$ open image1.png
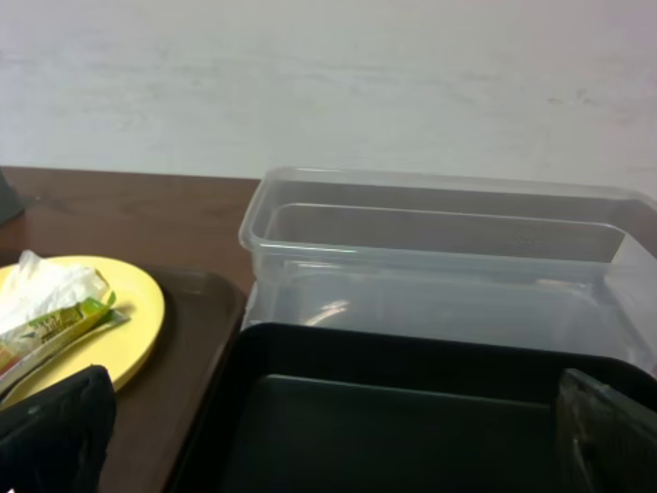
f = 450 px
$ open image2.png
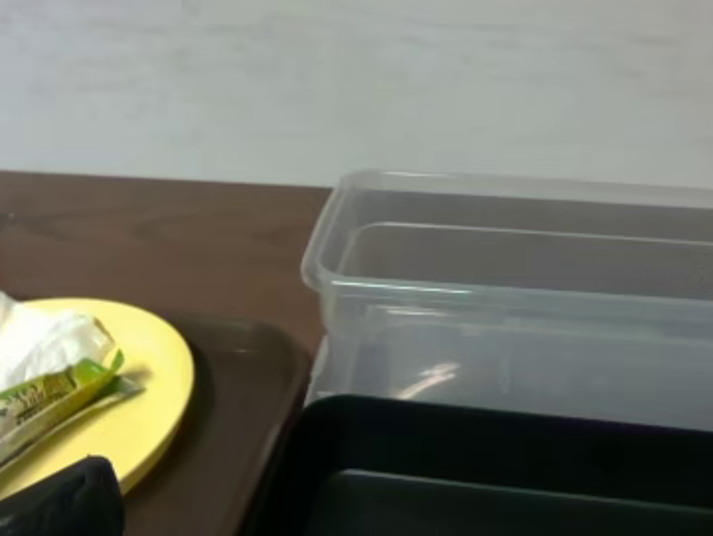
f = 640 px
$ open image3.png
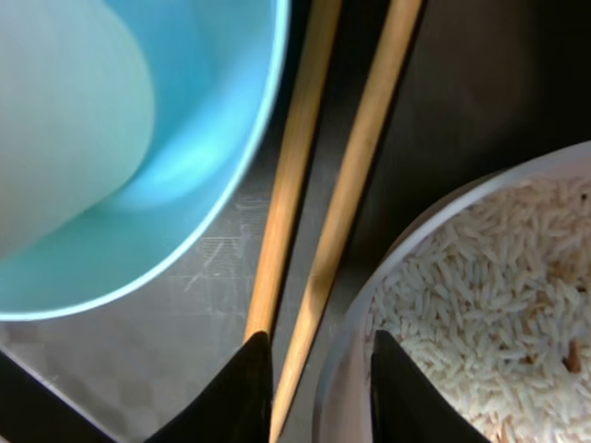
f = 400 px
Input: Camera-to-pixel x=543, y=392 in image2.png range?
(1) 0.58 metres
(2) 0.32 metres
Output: (2) 0.32 metres
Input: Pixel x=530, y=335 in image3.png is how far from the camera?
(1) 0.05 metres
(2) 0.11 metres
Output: (2) 0.11 metres
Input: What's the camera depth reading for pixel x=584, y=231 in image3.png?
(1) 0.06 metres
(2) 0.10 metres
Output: (2) 0.10 metres
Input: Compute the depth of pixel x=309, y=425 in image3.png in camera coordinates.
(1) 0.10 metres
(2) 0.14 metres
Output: (2) 0.14 metres
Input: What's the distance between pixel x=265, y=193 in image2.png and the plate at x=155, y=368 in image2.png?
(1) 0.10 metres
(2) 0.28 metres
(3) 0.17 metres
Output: (2) 0.28 metres
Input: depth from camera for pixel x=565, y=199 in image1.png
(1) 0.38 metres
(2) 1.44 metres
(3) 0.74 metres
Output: (1) 0.38 metres
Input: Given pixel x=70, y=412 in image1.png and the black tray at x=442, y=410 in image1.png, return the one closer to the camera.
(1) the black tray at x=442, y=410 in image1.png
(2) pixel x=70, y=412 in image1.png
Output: (2) pixel x=70, y=412 in image1.png
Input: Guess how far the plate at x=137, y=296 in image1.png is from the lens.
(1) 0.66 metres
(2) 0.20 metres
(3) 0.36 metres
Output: (3) 0.36 metres
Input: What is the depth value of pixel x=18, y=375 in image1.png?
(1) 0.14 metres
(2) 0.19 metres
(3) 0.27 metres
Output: (3) 0.27 metres
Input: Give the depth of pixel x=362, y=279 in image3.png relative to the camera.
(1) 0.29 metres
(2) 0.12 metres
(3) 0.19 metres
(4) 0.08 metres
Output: (2) 0.12 metres
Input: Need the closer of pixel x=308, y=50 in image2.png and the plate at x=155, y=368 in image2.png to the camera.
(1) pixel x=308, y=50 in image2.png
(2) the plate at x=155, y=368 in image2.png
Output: (2) the plate at x=155, y=368 in image2.png
